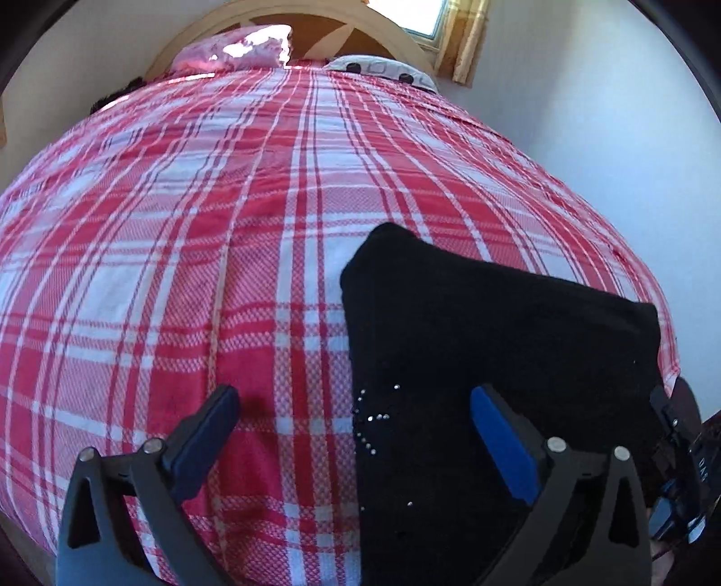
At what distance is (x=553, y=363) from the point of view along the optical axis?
0.12 m

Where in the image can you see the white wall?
(586, 112)

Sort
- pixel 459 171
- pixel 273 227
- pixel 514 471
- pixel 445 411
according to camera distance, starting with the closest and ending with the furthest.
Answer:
1. pixel 514 471
2. pixel 445 411
3. pixel 273 227
4. pixel 459 171

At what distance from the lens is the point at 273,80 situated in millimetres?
595

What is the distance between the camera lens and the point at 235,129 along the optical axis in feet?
0.92

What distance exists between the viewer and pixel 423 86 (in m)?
0.99

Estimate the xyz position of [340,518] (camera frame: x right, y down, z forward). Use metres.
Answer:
(-0.005, 0.083, 0.086)

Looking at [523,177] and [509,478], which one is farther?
[523,177]

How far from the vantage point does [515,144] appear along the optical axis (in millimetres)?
1442

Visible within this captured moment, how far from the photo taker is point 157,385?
4.00 inches

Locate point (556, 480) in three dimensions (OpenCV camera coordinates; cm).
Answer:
(5.2, 4.4, 4.5)

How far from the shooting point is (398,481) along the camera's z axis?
8.9 centimetres

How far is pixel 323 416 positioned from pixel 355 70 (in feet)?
4.66

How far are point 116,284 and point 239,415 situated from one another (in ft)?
0.38

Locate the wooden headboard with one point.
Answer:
(315, 22)

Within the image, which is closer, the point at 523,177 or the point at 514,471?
the point at 514,471

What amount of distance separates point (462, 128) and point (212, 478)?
81.0 cm

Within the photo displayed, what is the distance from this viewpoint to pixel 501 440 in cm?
7.8

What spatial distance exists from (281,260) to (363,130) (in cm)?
30.4
